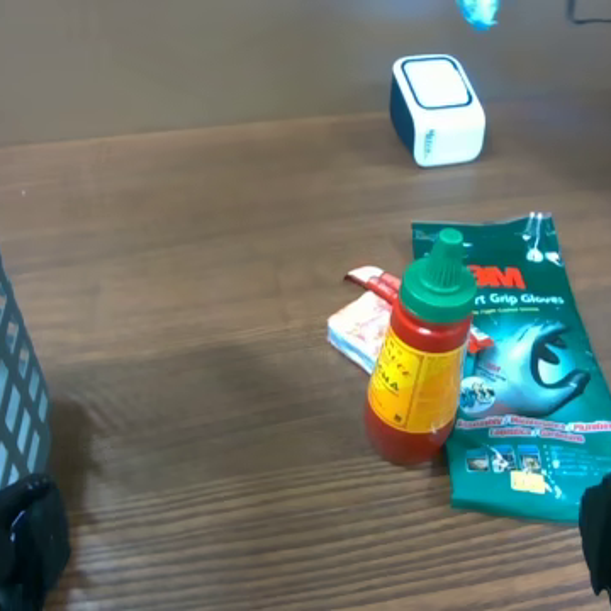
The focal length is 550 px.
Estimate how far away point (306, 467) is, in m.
0.38
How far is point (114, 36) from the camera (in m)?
0.62
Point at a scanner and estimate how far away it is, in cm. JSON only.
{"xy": [438, 111], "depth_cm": 63.0}
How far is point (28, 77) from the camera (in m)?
0.63
